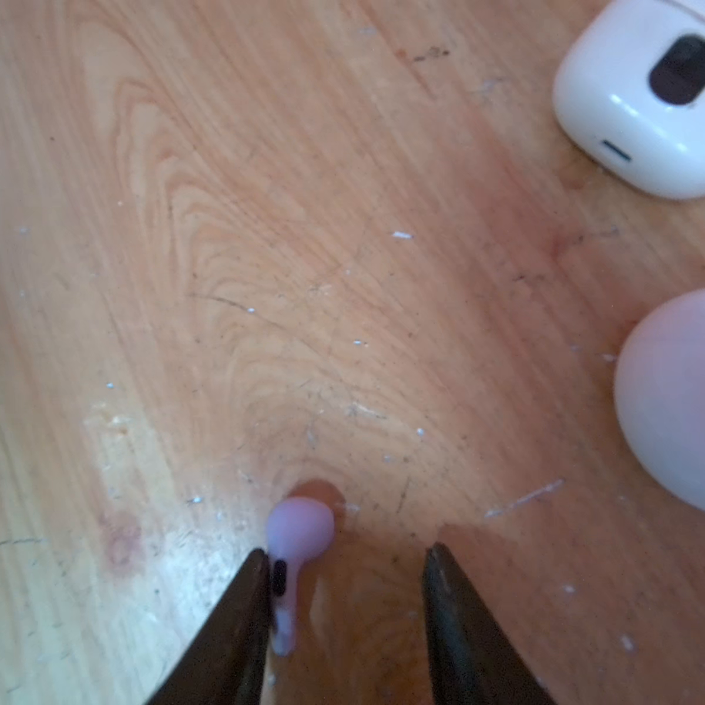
Which image half, right or left, should the arm drop a lid in so it is on the other side from the squarish white case at (677, 97)?
A. left B. right
A
If only the right half of the picture were blacked out, would the squarish white case at (677, 97) be mostly blacked out too?
A. yes B. no
A
